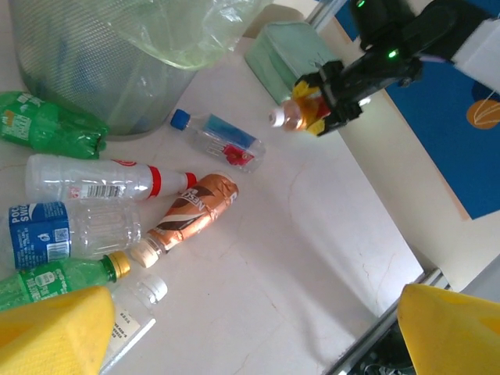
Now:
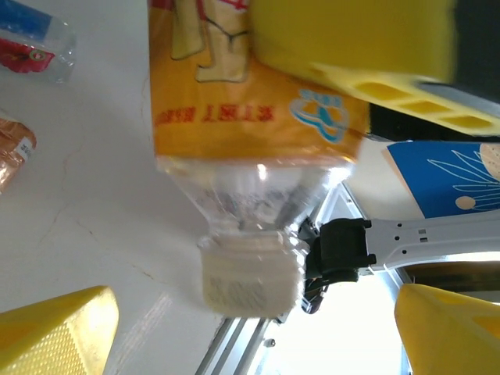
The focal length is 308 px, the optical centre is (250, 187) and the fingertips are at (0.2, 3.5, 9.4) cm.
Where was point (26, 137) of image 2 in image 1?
[235, 192]
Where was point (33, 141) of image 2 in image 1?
[236, 196]
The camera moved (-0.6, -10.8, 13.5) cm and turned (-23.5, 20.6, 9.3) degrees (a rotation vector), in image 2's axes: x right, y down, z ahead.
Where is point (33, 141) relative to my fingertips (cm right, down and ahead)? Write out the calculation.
In image 1: (236, 196)
Lens distortion: small
Without the rotation = (236, 196) rotated by (23.5, -20.6, -9.3) degrees = (101, 70)
Disparity in y = 70 - 141 = -71 px
Pixels from centre = 70 - 187 = -117 px
Depth = (focal length * move down - pixels from centre * move ahead) / disparity = (308 * (-10.8) - (-117) * 13.5) / (-71) = (-3326.4 - (-1579.5)) / (-71) = -1746.9 / (-71) = 24.6 cm
Right of the camera ≈ -17.6 cm
Down from the camera ≈ -3.7 cm
Offset = (right, down, depth) - fingertips = (-17.6, -3.7, 24.6) - (0.2, 3.5, 9.4) = (-17.8, -7.2, 15.2) cm
Is that point where the fingertips would close? no
